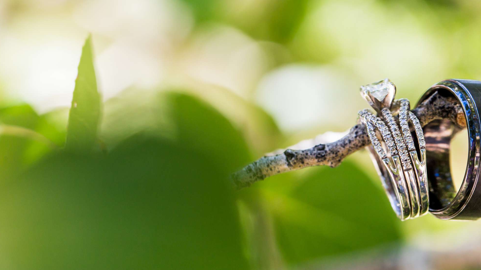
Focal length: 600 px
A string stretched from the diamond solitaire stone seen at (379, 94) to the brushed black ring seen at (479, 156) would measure 0.7 inches.
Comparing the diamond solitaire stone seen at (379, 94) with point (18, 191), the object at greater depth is the diamond solitaire stone seen at (379, 94).
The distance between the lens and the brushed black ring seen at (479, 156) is 3.6 inches.
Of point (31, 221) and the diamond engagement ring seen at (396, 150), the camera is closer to point (31, 221).
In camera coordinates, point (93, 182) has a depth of 2.7 inches.
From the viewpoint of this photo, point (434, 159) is 4.5 inches away.
